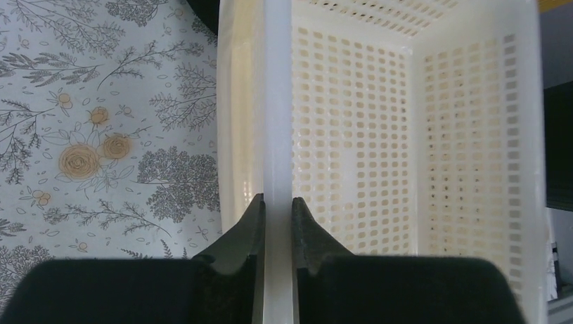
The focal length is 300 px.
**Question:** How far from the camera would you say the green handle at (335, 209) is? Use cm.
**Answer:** No green handle in this image

**Question:** Quick one: depth of the surface at (481, 109)? Use cm.
**Answer:** 28.3 centimeters

